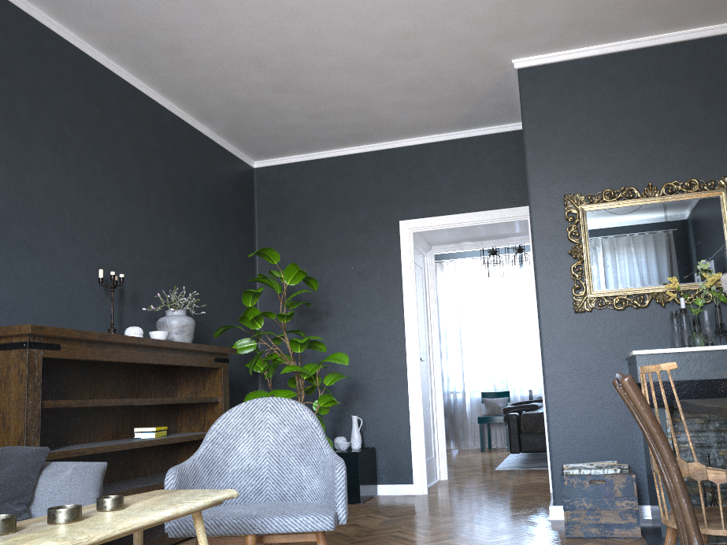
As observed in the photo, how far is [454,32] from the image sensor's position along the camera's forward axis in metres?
4.36

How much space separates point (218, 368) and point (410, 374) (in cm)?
173

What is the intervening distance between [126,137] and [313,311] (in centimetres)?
223

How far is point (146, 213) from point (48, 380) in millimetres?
1479

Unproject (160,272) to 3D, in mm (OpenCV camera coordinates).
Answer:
(-1405, 4, 4860)

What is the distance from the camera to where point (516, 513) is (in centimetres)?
448

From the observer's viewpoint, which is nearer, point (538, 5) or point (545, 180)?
point (538, 5)

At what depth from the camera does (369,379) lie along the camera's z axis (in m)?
5.89

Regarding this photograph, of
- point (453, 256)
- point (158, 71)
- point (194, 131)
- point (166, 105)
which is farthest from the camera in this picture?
point (453, 256)

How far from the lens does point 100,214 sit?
14.1 feet

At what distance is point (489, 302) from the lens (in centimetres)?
1019

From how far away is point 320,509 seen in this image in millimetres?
2428

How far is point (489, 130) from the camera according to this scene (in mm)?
5919

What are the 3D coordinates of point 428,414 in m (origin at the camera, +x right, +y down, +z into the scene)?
(0.60, 1.30, 6.35)

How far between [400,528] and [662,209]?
2539 mm

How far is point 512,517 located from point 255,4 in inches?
136

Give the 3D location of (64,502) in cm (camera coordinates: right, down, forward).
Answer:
(-110, 85, 256)

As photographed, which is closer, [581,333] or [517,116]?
[581,333]

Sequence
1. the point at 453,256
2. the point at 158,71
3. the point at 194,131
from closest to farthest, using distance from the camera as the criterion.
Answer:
the point at 158,71
the point at 194,131
the point at 453,256

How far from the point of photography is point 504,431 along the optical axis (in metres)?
9.87

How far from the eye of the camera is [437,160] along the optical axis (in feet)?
19.8

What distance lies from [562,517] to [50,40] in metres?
4.10

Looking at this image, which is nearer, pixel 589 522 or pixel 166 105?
pixel 589 522
